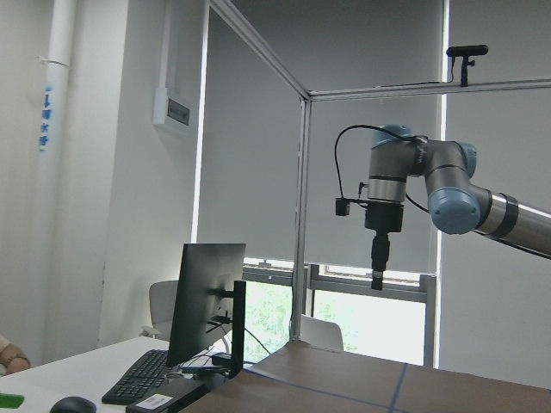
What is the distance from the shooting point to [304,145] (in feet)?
5.071

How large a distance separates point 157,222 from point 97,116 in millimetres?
628

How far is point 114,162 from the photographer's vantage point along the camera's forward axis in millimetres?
1916

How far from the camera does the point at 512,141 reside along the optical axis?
194.7cm

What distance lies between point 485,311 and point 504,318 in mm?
81

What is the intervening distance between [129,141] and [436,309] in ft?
5.811

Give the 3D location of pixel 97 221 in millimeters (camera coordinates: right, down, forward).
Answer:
(-852, 64, 1916)

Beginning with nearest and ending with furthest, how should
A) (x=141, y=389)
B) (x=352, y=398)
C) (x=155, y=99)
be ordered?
(x=352, y=398), (x=141, y=389), (x=155, y=99)

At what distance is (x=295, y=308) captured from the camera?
1433 mm

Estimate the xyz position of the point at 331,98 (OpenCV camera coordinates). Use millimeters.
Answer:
(206, -409, 1488)

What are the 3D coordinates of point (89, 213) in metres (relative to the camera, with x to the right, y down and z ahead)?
(-0.905, 0.027, 1.939)

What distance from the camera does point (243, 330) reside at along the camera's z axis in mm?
1091

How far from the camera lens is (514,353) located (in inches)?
73.30

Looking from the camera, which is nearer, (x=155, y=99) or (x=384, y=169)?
(x=384, y=169)

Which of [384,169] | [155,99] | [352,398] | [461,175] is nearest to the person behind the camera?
[461,175]

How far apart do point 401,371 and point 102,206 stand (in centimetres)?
150.6

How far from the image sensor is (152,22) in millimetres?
2174

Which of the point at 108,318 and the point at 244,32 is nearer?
the point at 244,32

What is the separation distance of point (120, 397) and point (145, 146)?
145.3 cm

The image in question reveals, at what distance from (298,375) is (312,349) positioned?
196mm

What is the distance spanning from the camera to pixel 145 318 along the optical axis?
2.088 meters

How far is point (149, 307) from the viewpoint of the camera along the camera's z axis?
213.9cm

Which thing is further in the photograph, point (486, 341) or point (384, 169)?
point (486, 341)
